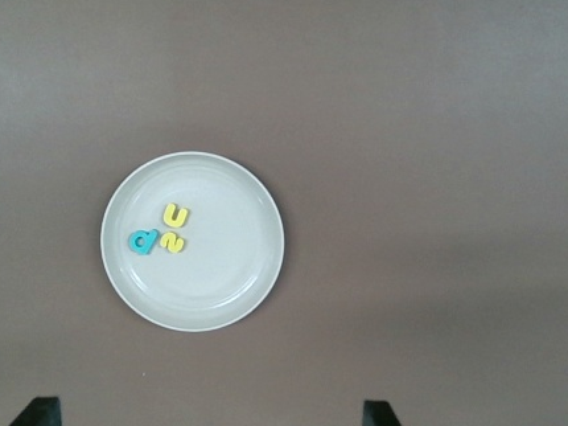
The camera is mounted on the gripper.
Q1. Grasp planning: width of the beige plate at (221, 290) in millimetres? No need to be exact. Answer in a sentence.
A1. Width-wise, the beige plate at (221, 290) comes in at 199 millimetres.

